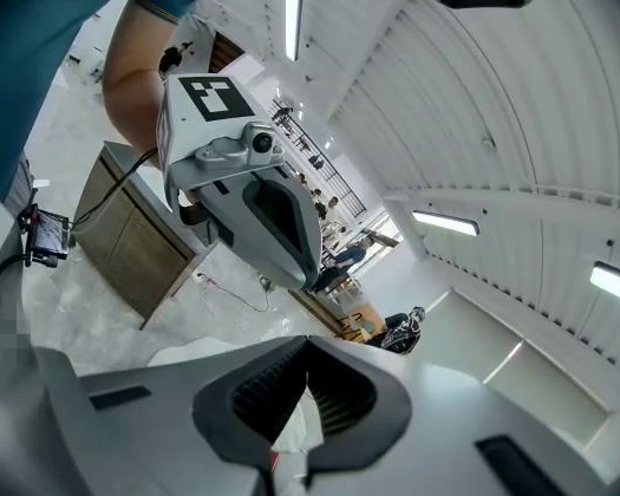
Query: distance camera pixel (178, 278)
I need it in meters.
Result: 0.760 meters
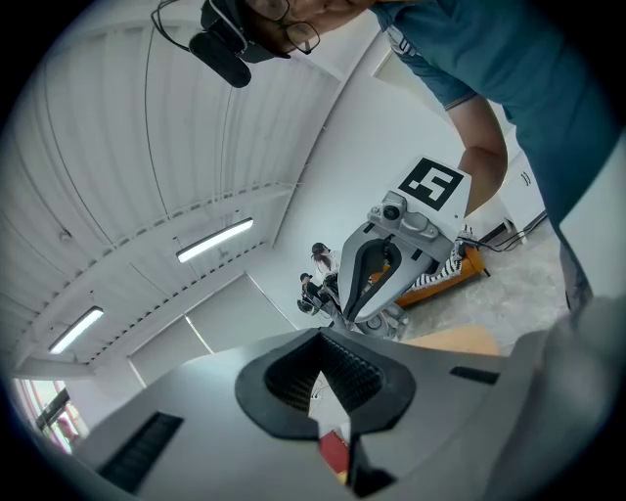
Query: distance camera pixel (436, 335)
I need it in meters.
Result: 0.671 meters
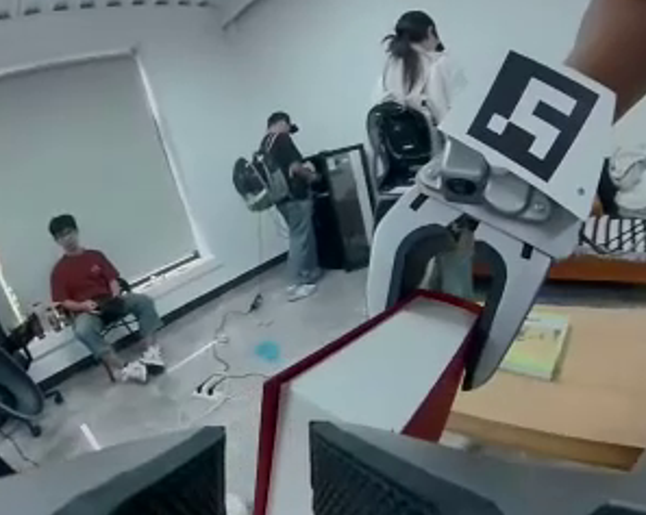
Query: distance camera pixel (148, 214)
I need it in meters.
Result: 2.599 meters
